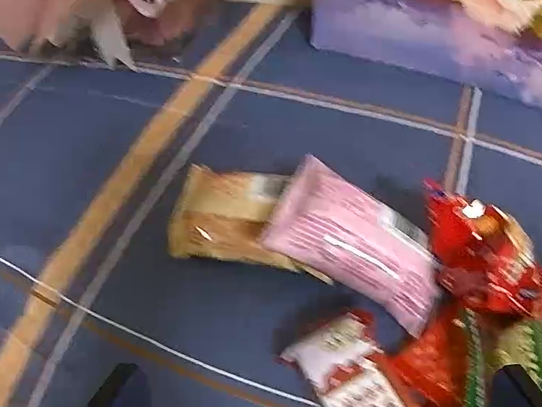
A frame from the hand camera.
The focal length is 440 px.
### As a shutter curtain closes across the frame starting from the left, which is hidden last, the red boxy snack packet at (x=485, y=250) or the pink plastic packet at (x=332, y=227)?
the red boxy snack packet

### From the camera's view, is it untrue that the red boxy snack packet at (x=485, y=250) is not to the right of the pink plastic packet at (x=332, y=227)?
yes

